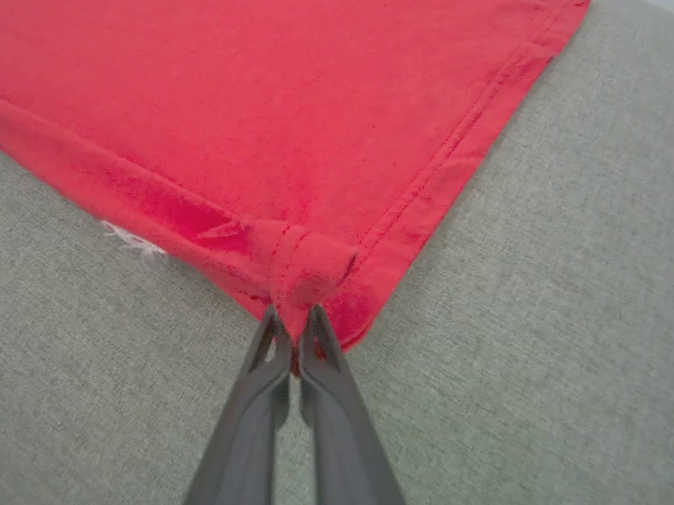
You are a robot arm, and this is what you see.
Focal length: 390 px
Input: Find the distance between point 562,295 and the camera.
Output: 15.8 centimeters.
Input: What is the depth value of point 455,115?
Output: 18.0 centimeters.
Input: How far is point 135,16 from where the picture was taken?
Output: 18.8 centimeters.
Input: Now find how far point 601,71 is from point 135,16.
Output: 24.7 centimeters.
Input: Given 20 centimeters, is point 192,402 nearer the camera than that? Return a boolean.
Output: True
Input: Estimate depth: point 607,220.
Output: 17.7 centimeters.
